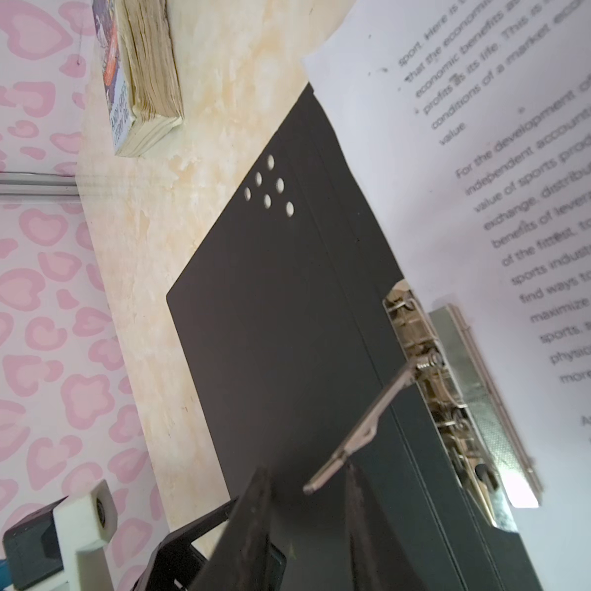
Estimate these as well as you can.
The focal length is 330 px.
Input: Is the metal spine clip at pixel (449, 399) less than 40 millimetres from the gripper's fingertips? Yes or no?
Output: No.
